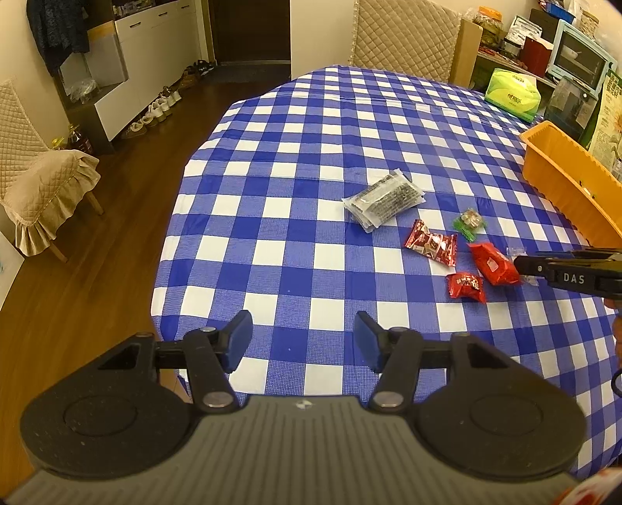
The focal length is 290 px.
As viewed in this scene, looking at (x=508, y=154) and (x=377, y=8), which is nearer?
(x=508, y=154)

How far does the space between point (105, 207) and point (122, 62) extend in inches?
42.89

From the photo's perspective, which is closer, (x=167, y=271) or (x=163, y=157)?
(x=167, y=271)

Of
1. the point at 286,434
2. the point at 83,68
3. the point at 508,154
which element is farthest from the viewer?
the point at 83,68

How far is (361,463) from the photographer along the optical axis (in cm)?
4.2

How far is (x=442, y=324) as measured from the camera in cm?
22.5

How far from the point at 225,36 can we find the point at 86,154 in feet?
7.368

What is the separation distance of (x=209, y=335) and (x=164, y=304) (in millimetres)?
176

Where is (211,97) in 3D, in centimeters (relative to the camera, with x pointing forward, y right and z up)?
(207.3, -82.1, 128.7)

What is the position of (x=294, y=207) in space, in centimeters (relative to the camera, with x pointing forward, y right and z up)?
(29.8, -1.7, 4.7)

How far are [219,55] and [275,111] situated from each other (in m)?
3.027

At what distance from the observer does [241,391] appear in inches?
7.54

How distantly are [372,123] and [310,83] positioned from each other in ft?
0.588

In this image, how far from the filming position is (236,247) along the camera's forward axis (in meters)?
0.268

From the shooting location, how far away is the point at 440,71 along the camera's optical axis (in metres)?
0.939

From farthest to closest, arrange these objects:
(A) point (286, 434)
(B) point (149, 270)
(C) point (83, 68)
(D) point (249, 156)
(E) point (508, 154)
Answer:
(C) point (83, 68) → (B) point (149, 270) → (E) point (508, 154) → (D) point (249, 156) → (A) point (286, 434)

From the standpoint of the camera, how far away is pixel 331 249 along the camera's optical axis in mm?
268

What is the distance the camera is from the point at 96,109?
1317mm

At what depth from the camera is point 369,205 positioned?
0.905 ft

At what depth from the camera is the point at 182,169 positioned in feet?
4.946

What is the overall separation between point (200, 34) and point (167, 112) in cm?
117.9

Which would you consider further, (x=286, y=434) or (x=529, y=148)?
(x=529, y=148)

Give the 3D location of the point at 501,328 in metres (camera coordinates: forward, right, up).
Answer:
(0.220, 0.176, -0.071)
